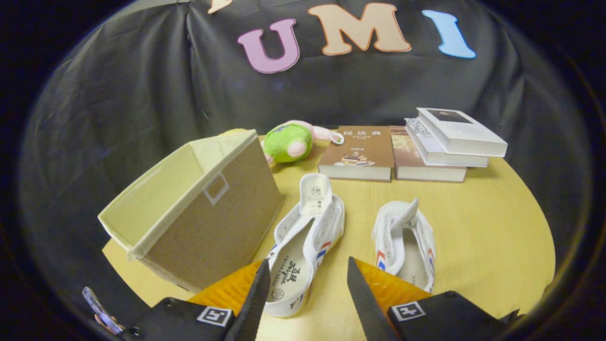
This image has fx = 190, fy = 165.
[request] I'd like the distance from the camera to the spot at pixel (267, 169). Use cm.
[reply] 33.9 cm
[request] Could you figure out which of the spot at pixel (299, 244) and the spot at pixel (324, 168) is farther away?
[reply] the spot at pixel (324, 168)
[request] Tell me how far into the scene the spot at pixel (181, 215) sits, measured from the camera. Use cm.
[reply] 16.2 cm
